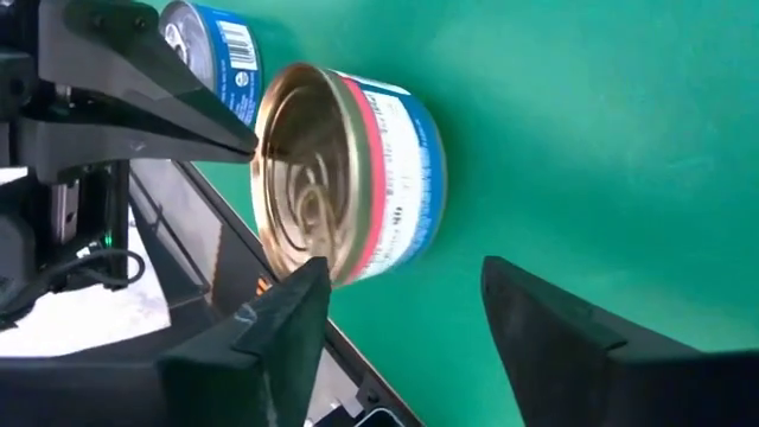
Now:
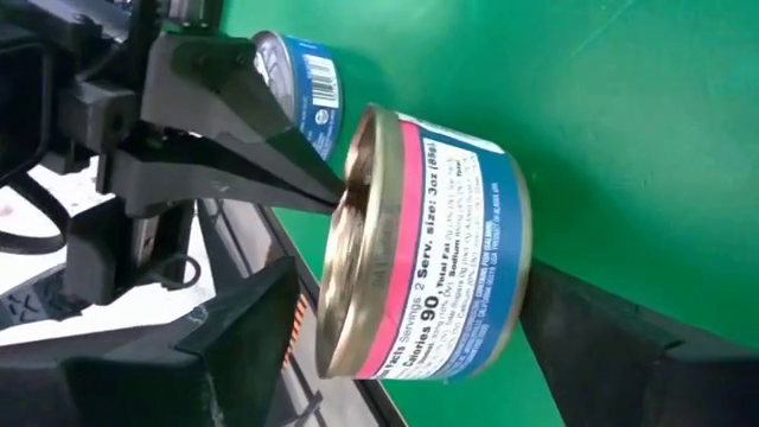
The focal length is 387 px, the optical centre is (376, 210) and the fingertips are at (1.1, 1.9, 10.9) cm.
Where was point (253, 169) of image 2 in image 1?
[165, 124]
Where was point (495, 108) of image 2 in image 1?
[396, 55]
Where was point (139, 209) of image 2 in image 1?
[52, 175]
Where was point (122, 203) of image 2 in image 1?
[34, 173]
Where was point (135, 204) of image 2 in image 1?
[47, 169]
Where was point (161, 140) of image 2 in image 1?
[68, 107]
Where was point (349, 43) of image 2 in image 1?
[261, 9]
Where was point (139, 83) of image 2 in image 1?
[34, 45]
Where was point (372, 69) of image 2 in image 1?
[286, 31]
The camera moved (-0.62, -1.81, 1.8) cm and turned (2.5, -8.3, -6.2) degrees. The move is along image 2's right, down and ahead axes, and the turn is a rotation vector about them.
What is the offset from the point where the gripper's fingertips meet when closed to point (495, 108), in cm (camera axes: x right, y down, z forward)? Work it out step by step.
In image 1: (396, 55)
Lens distortion: small
With the camera's turn undone = (396, 55) rotated by (-2.5, 8.3, 6.2) degrees = (468, 77)
Parallax in y = 77 − 108 = -31 px
Pixels from centre = 77 − 210 = -133 px
Depth = (focal length × move down − pixels from centre × move ahead) / parallax = (387 × (-1.81) − (-133) × 1.8) / (-31) = (-700.47 − (-239.4)) / (-31) = -461.07 / (-31) = 14.9 cm
Right of the camera = (x − centre x) × depth / focal length = (495 − 376) × 14.9 / 387 = 4.6 cm
Down from the camera = (y − centre y) × depth / focal length = (108 − 210) × 14.9 / 387 = -3.9 cm
From the fingertips = (right, down, depth) − fingertips = (4.6, -3.9, 14.9) − (1.1, 1.9, 10.9) = (3.5, -5.8, 4.0) cm
Between the fingers? no
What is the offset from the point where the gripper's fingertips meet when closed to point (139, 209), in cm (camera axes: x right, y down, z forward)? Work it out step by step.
In image 1: (52, 175)
Lens distortion: small
With the camera's turn undone = (52, 175) rotated by (-2.5, 8.3, 6.2) degrees = (143, 166)
Parallax in y = 166 − 209 = -43 px
Pixels from centre = 166 − 210 = -44 px
Depth = (focal length × move down − pixels from centre × move ahead) / parallax = (387 × (-1.81) − (-44) × 1.8) / (-43) = (-700.47 − (-79.2)) / (-43) = -621.27 / (-43) = 14.4 cm
Right of the camera = (x − centre x) × depth / focal length = (139 − 376) × 14.4 / 387 = -8.8 cm
Down from the camera = (y − centre y) × depth / focal length = (209 − 210) × 14.4 / 387 = 0.0 cm
From the fingertips = (right, down, depth) − fingertips = (-8.8, 0.0, 14.4) − (1.1, 1.9, 10.9) = (-9.9, -1.9, 3.5) cm
Between the fingers? no
